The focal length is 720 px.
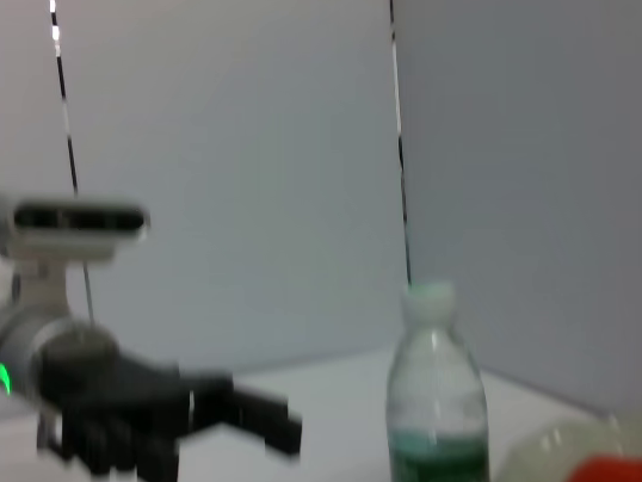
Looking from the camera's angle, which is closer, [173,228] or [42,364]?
[42,364]

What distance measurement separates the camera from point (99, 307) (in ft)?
2.750

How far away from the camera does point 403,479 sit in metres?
0.418

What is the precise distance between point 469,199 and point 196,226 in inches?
12.68

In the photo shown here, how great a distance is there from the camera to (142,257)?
0.849m

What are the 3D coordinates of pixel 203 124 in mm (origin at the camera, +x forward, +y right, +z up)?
(857, -139, 138)

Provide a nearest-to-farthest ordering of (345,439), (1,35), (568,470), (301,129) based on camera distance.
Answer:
1. (568,470)
2. (345,439)
3. (1,35)
4. (301,129)

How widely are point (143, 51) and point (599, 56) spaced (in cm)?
48.8

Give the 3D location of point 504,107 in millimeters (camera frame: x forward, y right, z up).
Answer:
(745, 187, 136)

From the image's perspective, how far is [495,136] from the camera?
2.502 feet

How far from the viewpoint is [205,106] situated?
0.856 m

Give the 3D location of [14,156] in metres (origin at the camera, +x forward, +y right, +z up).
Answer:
(0.795, -0.334, 0.092)

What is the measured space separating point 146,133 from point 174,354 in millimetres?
266

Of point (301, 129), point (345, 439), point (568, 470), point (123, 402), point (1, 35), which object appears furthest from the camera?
point (301, 129)

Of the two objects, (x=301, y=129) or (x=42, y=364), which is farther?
(x=301, y=129)

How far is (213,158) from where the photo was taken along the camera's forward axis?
86.4 centimetres

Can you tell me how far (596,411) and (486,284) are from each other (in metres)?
0.186

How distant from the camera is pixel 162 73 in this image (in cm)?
83.8

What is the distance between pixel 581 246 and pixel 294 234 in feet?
1.184

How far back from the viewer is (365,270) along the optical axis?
941 mm

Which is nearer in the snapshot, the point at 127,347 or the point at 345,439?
the point at 345,439

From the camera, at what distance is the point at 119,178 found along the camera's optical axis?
32.78 inches

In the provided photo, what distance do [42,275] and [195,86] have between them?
43.9 cm
